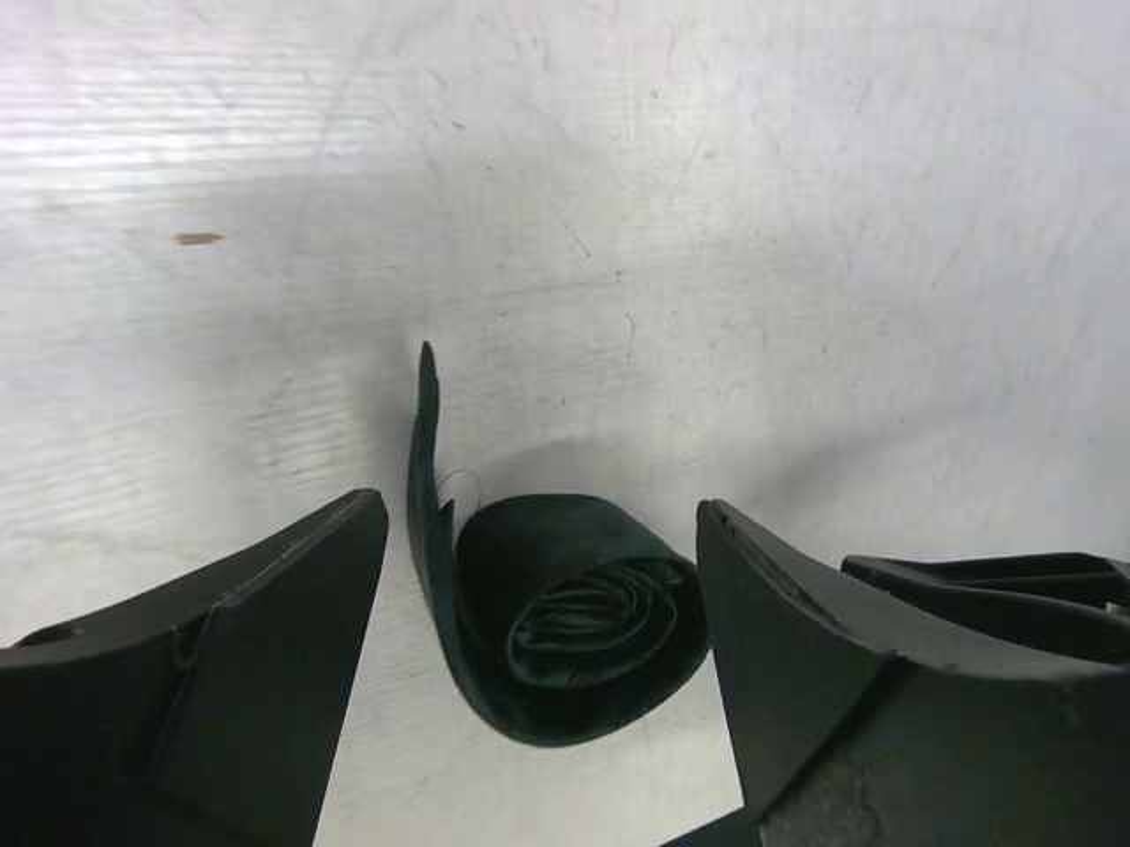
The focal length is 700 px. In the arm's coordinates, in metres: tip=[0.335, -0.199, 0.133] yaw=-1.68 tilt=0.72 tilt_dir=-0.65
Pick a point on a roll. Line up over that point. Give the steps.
Roll: pixel (581, 618)
Spot straight below the gripper: (419, 393)
Gap right in the picture ~ 0.049 m
Gap up in the picture ~ -0.084 m
Picture right, in the arm's axes = (cos(yaw), sin(yaw)) = (cos(-1.68), sin(-1.68)) = (-0.109, -0.994)
Picture up, in the arm's axes = (-sin(yaw), cos(yaw)) = (0.994, -0.109)
Move = gap right * picture right + gap up * picture up = 0.049 * (-0.109, -0.994) + (-0.084) * (0.994, -0.109) = (-0.089, -0.040) m
Goal = tip + move = (0.335, -0.199) + (-0.089, -0.040) = (0.246, -0.239) m
Distance to move = sqrt((-0.089)**2 + (-0.040)**2) = 0.098 m
Lined up before the move (within 0.02 m)? 0.098 >= 0.02, so no
